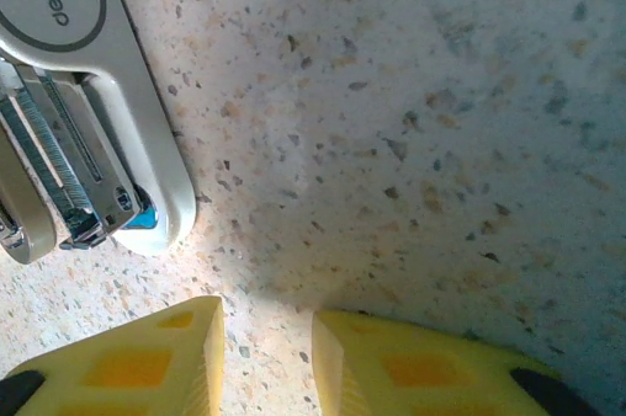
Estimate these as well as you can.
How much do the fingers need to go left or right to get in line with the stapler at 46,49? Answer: left: 0.038 m
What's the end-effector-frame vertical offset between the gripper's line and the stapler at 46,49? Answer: up: 0.051 m
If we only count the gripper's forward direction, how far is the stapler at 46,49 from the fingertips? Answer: 0.009 m
